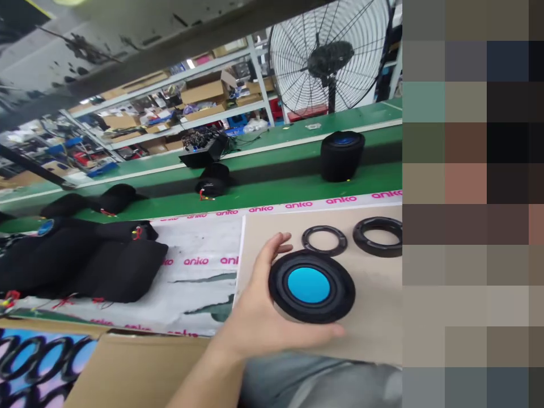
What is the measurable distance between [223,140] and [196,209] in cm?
46.5

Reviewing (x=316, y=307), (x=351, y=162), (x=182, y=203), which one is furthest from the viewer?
(x=182, y=203)

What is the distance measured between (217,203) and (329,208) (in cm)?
34.6

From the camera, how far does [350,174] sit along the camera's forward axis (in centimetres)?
48.6

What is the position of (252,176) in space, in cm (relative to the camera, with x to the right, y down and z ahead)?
(-6.3, -11.7, 56.5)

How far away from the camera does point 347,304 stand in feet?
0.584

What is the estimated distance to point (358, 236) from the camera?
1.059 ft

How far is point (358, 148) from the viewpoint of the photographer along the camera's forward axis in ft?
1.335

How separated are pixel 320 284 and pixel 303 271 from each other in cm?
2.1

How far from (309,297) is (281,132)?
876 millimetres

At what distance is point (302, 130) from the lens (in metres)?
0.812

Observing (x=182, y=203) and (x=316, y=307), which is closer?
(x=316, y=307)

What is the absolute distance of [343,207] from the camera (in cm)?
41.8

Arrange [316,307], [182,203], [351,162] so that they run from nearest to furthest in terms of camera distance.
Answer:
[316,307], [351,162], [182,203]

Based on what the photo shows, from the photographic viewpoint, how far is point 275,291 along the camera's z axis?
0.620 feet

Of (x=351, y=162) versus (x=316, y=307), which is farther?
(x=351, y=162)

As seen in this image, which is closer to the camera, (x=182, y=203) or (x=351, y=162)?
(x=351, y=162)

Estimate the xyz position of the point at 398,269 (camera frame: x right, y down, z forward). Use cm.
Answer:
(19.2, 13.3, 30.2)

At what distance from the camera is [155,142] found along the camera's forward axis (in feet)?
7.191

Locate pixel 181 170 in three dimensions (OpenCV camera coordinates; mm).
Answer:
(-416, -206, 764)

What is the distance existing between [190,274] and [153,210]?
1.300 feet

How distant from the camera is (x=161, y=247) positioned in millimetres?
386

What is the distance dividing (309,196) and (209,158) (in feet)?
1.514
